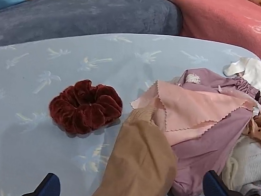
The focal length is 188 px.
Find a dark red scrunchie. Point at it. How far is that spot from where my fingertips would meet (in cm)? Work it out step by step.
Where the fingertips would meet: at (131, 169), depth ≈ 13.1 cm
Dark red scrunchie: at (85, 109), depth ≈ 18.7 cm
Forward = object depth − fingertip depth = 18.7 − 13.1 = 5.6 cm
Right of the fingertips ≈ -4.8 cm
Down from the fingertips ≈ -4.6 cm
Total distance = √(forward² + right² + down²) = √(5.6² + (-4.8)² + (-4.6)²) = 8.7 cm
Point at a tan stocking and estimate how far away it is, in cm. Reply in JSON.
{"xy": [136, 168], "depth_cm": 13.4}
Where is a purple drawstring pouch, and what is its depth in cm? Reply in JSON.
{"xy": [206, 141], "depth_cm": 14.9}
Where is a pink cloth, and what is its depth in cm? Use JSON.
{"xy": [188, 110], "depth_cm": 16.6}
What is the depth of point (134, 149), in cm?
14.5
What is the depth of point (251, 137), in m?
0.142
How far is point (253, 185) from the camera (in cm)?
13.0
